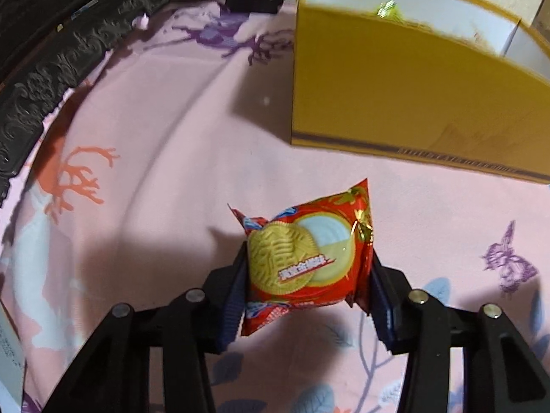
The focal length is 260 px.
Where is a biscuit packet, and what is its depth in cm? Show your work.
Pixel: (311, 255)
Endpoints: (248, 268), (372, 244)
Apparent size = √((372 - 248)² + (268 - 244)²) = 126 px
Physical size ≈ 5.1 cm
Distance from the camera = focal length × physical size / apparent size = 260 × 5.1 / 126 = 10.5 cm
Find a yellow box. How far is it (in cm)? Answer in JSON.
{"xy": [469, 89], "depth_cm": 14.1}
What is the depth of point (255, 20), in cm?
35.1
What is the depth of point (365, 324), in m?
0.147
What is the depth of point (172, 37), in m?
0.315
